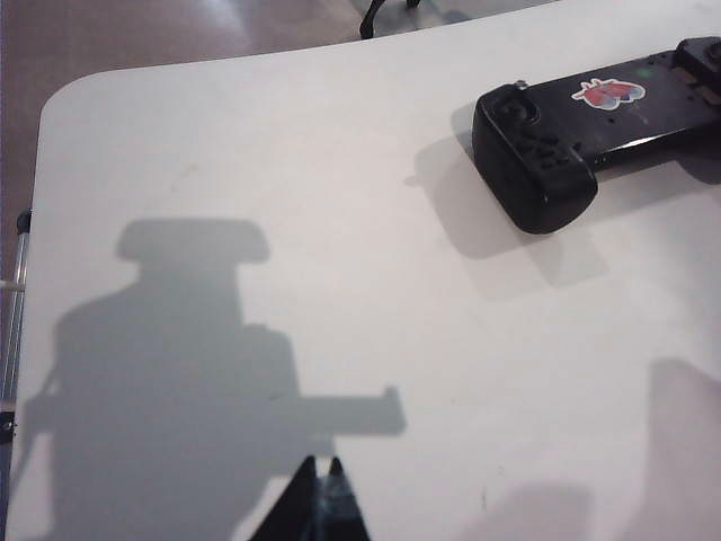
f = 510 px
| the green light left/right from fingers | right 20 centimeters |
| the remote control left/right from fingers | right 15 centimeters |
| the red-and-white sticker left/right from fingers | right 17 centimeters |
